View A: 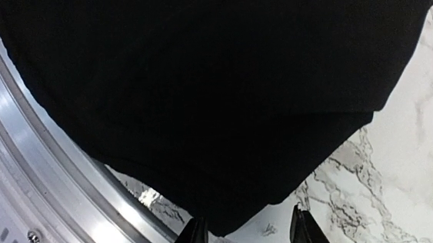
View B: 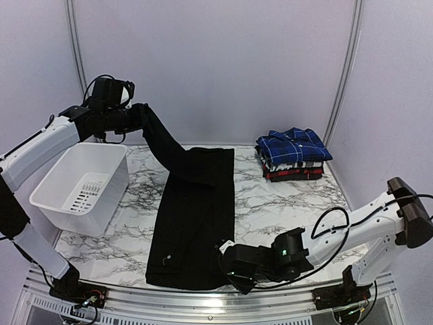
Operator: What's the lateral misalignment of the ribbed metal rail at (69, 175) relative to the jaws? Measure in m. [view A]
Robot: left: 0.10
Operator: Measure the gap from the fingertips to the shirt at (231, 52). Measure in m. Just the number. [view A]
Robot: 0.08
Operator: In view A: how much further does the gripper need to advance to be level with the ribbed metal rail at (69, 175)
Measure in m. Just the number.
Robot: 0.03
